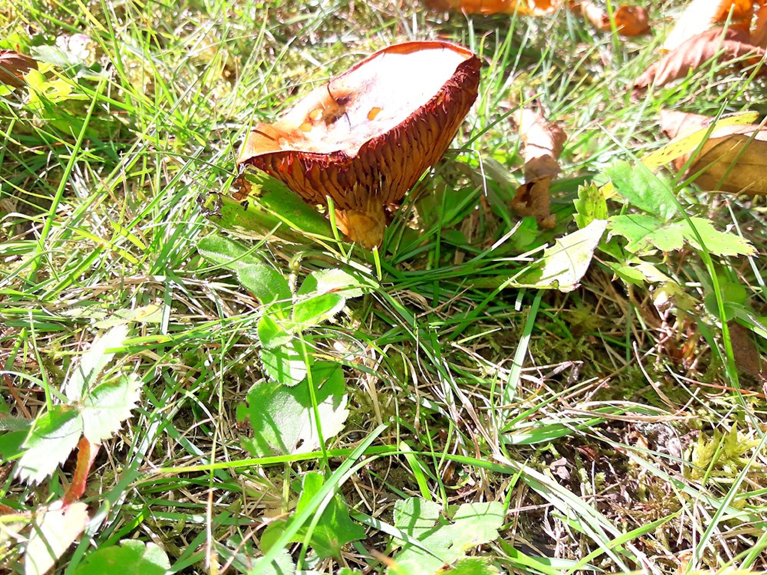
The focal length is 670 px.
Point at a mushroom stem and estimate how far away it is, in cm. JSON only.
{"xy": [363, 223], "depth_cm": 17.2}
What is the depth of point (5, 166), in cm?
19.1
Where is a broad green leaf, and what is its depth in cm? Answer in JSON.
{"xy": [267, 211], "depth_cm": 17.4}
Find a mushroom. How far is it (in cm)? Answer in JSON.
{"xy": [370, 132], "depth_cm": 15.7}
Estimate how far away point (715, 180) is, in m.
0.19
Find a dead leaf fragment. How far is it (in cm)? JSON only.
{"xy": [698, 55], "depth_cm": 22.2}
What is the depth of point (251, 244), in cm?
17.3
